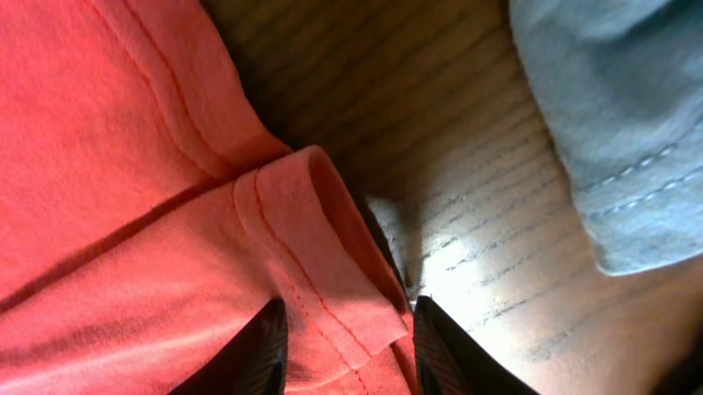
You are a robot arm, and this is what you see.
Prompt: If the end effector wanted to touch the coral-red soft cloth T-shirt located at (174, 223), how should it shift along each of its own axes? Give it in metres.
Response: left by 0.042, up by 0.029, forward by 0.004

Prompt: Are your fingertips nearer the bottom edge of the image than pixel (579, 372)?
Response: no

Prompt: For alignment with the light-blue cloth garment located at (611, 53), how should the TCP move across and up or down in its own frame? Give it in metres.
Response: right by 0.045, up by 0.068

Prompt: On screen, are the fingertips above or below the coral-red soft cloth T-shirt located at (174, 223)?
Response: below

